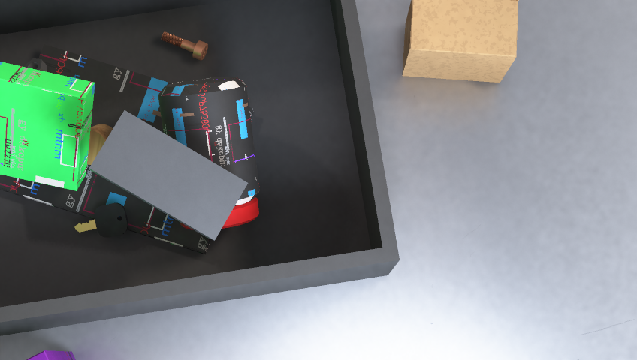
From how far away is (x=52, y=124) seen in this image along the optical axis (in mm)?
726

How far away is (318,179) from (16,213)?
0.811 feet

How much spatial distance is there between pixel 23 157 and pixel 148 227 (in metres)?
0.112

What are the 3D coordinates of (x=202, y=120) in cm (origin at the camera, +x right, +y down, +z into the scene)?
(-8.4, -4.3, 71.3)

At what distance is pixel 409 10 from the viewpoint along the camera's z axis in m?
0.786

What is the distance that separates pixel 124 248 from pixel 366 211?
19.8cm

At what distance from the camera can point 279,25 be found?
0.829 meters

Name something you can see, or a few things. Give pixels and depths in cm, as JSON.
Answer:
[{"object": "block", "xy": [168, 175], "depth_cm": 66.3}, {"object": "box", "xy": [460, 39], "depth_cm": 75.5}]

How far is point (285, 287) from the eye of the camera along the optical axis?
75.5cm

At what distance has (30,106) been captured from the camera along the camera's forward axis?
2.362 ft

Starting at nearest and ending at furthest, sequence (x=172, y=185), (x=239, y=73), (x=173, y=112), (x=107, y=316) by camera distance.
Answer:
(x=172, y=185)
(x=173, y=112)
(x=107, y=316)
(x=239, y=73)

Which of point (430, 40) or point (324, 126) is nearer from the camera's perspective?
point (430, 40)

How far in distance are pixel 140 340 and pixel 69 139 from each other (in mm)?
172

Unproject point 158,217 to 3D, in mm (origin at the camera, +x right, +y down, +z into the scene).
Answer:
(-128, 30, 789)

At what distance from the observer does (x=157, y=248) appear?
2.608 feet

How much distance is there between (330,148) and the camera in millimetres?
810

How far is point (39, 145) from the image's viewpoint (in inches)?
28.99

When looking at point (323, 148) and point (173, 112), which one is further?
point (323, 148)
